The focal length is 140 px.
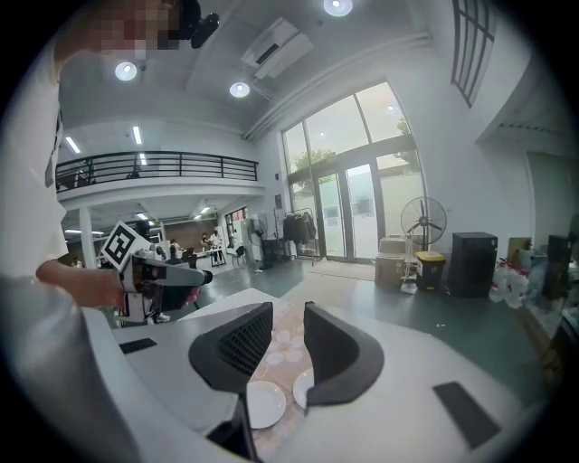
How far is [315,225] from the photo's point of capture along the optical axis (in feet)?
12.424

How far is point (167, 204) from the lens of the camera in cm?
317.7

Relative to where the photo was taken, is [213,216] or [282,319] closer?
[282,319]

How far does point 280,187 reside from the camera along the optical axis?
4078mm

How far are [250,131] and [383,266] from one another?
5.329 m

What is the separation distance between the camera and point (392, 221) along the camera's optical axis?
251.5 centimetres

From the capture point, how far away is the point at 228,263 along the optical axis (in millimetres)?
4777

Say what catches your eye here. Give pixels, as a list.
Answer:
- standing fan [422,222]

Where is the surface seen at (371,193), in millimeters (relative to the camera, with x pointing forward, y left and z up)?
(2726, -1801, 920)

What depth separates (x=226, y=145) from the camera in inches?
144.59

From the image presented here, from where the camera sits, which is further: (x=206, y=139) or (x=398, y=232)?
(x=206, y=139)

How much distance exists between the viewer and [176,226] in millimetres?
5103

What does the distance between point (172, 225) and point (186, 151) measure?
377.8 centimetres

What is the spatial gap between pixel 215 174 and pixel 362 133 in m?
4.065

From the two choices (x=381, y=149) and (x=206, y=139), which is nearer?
(x=381, y=149)

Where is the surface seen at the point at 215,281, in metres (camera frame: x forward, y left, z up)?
(3.103, 1.930, -1.224)

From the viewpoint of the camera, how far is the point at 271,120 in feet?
11.446

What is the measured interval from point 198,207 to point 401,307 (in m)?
6.094
